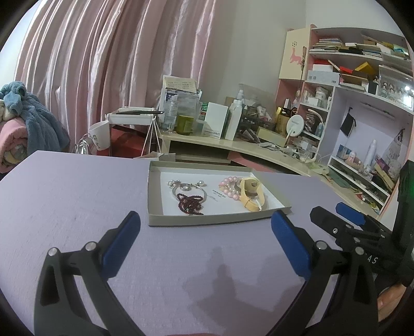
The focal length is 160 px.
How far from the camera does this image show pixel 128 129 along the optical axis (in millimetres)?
781

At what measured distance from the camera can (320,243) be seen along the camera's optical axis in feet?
0.207

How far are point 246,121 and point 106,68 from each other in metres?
1.015

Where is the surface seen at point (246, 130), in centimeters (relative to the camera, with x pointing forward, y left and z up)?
(105.8, -28.1, 26.8)

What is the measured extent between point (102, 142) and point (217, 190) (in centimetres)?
51.1

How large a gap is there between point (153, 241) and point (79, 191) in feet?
0.633

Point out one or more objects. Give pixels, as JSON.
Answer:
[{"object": "tabletop", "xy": [64, 196]}]

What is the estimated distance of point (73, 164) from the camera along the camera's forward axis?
1.020 feet

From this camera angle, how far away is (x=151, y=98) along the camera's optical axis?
92.6cm

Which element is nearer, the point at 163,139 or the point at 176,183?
the point at 176,183

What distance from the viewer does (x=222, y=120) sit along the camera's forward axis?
0.826 meters

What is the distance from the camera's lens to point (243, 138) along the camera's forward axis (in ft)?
3.277

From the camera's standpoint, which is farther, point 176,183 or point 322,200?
point 322,200

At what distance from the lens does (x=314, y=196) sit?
0.438 m

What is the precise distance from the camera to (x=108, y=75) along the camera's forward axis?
0.716m

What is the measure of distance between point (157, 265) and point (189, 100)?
0.754m

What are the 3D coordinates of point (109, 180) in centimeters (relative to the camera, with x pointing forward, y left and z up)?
(30.5, 21.3, -2.4)
